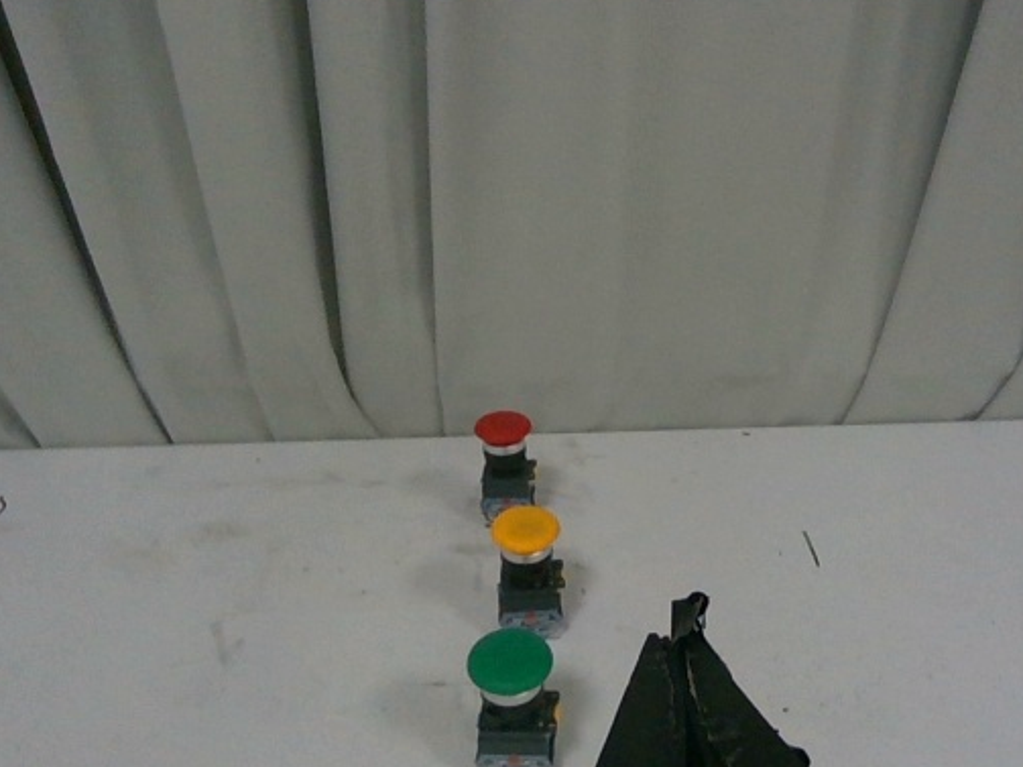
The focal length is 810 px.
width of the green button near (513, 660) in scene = 3.7 cm
